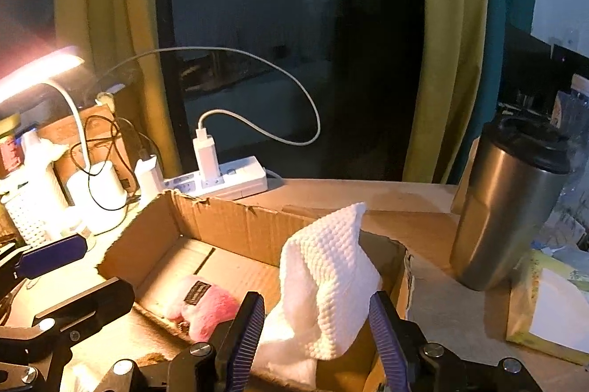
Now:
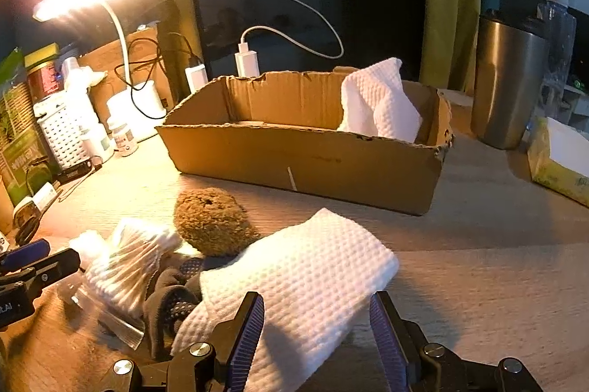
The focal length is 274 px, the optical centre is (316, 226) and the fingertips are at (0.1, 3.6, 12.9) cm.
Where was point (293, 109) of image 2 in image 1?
[241, 241]
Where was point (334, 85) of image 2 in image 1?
[282, 227]
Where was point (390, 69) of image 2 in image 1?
[344, 234]
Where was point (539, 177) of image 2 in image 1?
[514, 338]
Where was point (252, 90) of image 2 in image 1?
[198, 211]
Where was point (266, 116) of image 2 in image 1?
[214, 239]
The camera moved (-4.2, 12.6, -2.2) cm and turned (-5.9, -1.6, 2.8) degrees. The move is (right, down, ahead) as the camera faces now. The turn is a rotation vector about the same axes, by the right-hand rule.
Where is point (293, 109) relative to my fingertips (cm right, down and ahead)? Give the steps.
Same point in image 1: (241, 241)
Lens distortion: too large to triangulate
Depth ≈ 29.5 cm
Right of the camera ≈ -2.6 cm
Down from the camera ≈ -13.5 cm
From the fingertips = (right, down, depth) − fingertips = (-2.6, -13.5, 29.5) − (0.1, 3.6, 12.9) = (-2.7, -17.1, 16.6) cm
Would closing now pinch that exact spot? no
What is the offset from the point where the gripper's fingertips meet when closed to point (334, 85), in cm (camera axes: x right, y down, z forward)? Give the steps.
Same point in image 1: (282, 227)
Lens distortion: too large to triangulate
Depth ≈ 26.1 cm
Right of the camera ≈ 2.0 cm
Down from the camera ≈ -14.9 cm
From the fingertips = (right, down, depth) − fingertips = (2.0, -14.9, 26.1) − (0.1, 3.6, 12.9) = (1.9, -18.5, 13.2) cm
Would closing now pinch that exact spot? no
